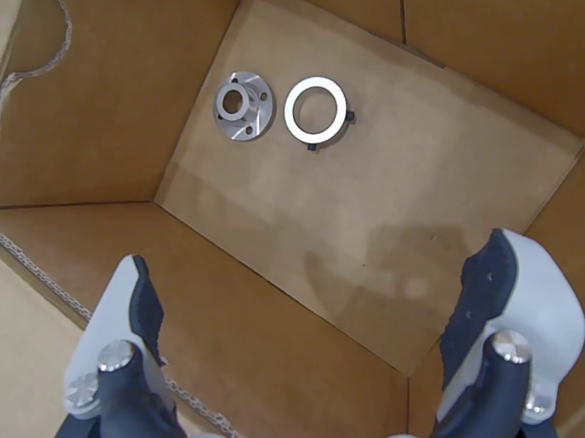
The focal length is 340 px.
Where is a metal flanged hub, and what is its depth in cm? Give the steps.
Position in the image: (243, 106)
Opposite edges: (244, 71), (244, 141)
Size in the image = 141 - 71 = 70 px
Real size ~ 5.7 cm
Distance from the camera = focal length * real size / size in the image = 340 * 5.7 / 70 = 27.7 cm
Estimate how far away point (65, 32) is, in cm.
18.5
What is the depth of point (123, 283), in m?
0.10
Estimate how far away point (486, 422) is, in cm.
6.6
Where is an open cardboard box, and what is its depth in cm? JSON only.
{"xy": [480, 6], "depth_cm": 15.6}
